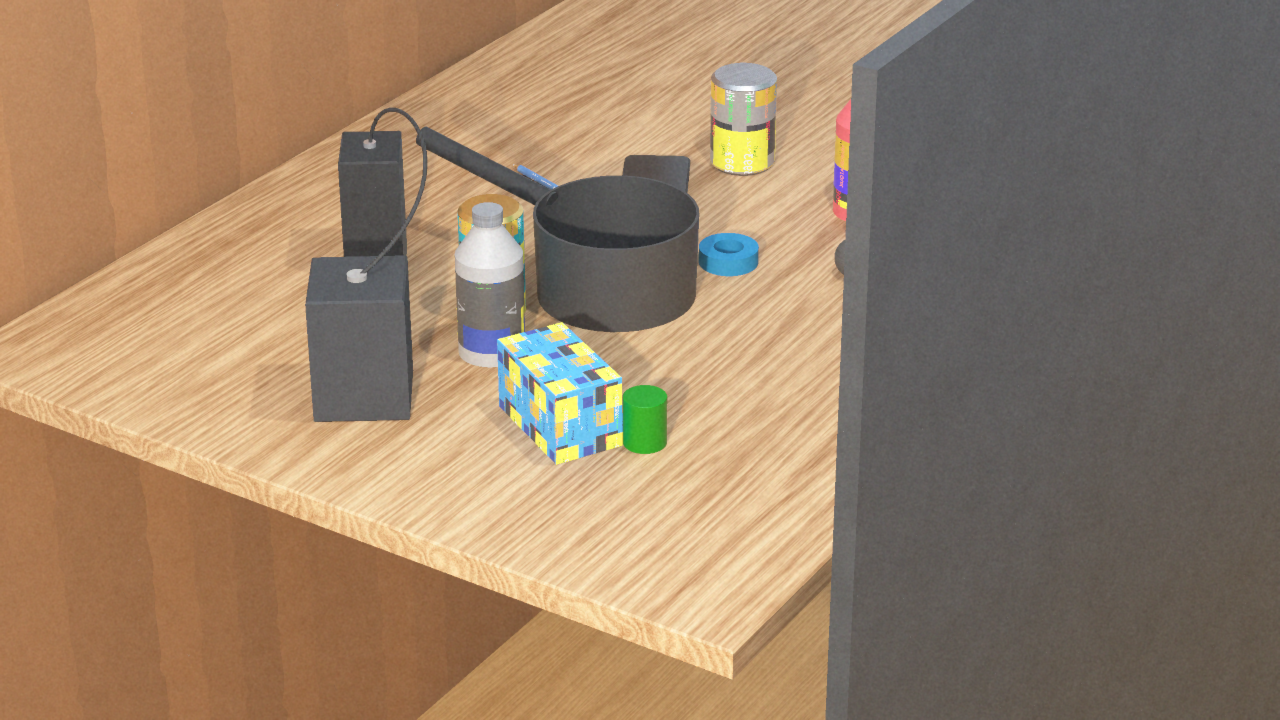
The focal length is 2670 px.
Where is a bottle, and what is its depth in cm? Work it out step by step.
Location: (488, 287)
Opposite edges: (487, 202), (491, 366)
Size in the image = sqrt((491 - 487)**2 + (366 - 202)**2) = 164 px
Real size ~ 16.6 cm
Depth = focal length * real size / size in the image = 2670 * 16.6 / 164 = 270.3 cm
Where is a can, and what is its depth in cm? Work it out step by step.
Location: (743, 119)
Opposite edges: (741, 175), (744, 63)
Size in the image = sqrt((744 - 741)**2 + (175 - 63)**2) = 112 px
Real size ~ 12.5 cm
Depth = focal length * real size / size in the image = 2670 * 12.5 / 112 = 298.0 cm
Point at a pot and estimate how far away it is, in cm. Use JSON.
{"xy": [601, 221], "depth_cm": 281.7}
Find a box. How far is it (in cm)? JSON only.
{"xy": [560, 392], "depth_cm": 244.7}
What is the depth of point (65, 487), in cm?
288.6
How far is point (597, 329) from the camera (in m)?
2.700
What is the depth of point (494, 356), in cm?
263.2
